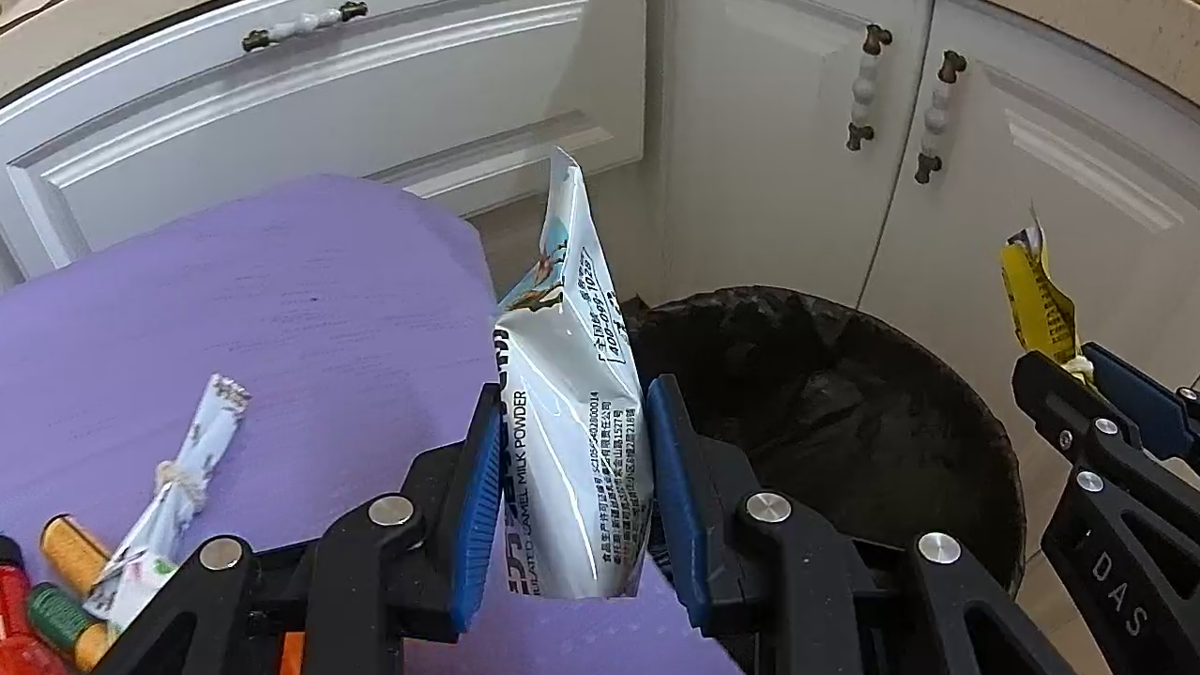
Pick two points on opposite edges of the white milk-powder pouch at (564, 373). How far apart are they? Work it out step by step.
True size ~ 2.7 cm
Edge pixels: (501, 377), (635, 370)
Size in pixels = sqrt((635 - 501)**2 + (377 - 370)**2) = 134 px
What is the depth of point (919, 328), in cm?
48.7
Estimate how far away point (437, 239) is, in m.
0.298
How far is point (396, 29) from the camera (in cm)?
50.6
